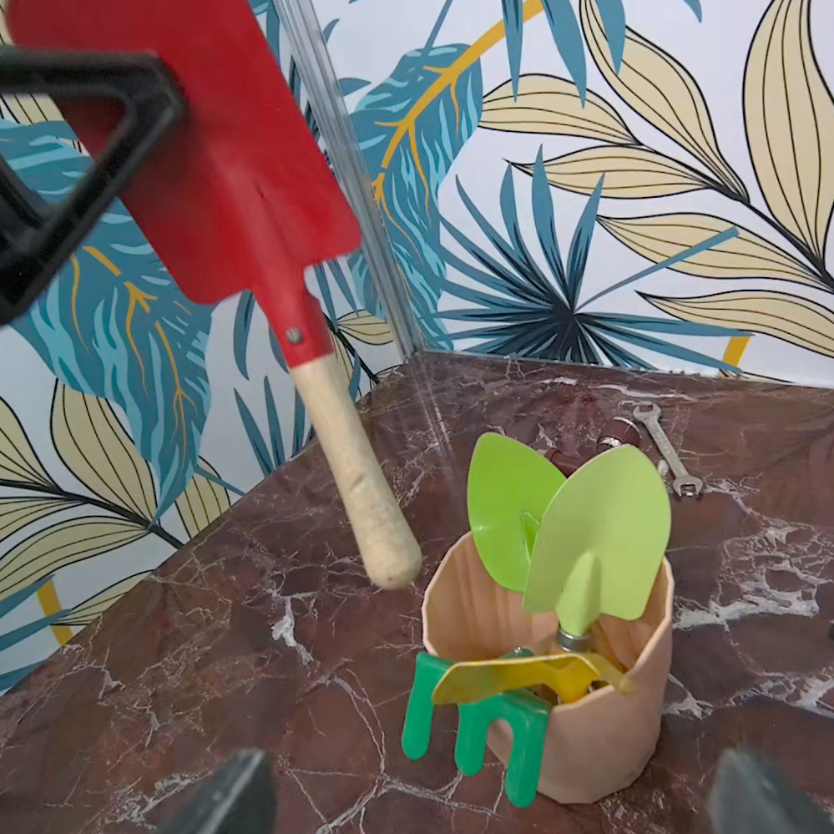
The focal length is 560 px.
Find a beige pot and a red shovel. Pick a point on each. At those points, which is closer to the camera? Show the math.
Beige pot: pixel (602, 735), depth ≈ 27.4 cm
Red shovel: pixel (235, 203), depth ≈ 18.4 cm
Depths: 18.4 < 27.4
Closer to the camera: red shovel
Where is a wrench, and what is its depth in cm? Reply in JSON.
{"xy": [685, 484], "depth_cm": 51.5}
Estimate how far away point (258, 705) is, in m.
0.452
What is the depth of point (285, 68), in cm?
72.7
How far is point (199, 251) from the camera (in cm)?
19.4
